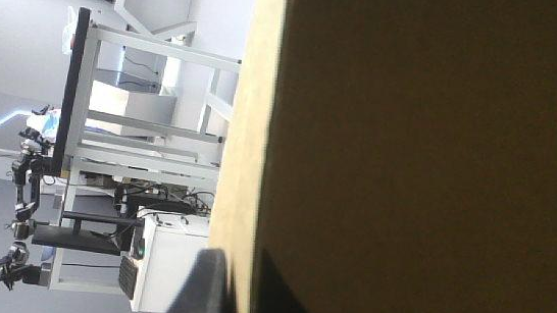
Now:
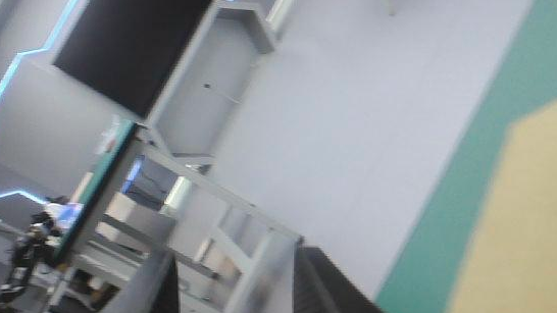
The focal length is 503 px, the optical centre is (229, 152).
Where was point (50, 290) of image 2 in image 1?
[63, 197]
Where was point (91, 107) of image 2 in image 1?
[55, 6]
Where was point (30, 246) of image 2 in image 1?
[28, 163]
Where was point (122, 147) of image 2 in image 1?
[80, 39]
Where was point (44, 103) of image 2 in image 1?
[6, 15]
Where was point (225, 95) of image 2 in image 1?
out of view
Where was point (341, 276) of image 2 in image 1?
on the gripper
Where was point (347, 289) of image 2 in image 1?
on the gripper
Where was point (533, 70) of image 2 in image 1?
out of view
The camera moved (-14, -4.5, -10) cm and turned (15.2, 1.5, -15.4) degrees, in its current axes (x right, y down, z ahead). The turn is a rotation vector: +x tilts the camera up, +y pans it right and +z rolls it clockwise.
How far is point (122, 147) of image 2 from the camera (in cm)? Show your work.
Same point in image 1: (80, 39)
Lens distortion: small
With the camera's turn undone = (80, 39) rotated by (-15.2, -1.5, 15.4) degrees = (88, 136)
Parallax in x = 88 - 122 = -34 px
Pixels from centre = 88 - 229 = -141 px
Depth = (focal length * move right - pixels from centre * move ahead) / parallax = (503 * (-14) - (-141) * (-10)) / (-34) = (-7042 - 1410) / (-34) = -8452 / (-34) = 248.6 cm
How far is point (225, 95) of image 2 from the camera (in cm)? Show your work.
Same point in image 1: out of view, so can't triangulate
Depth: about 567.9 cm
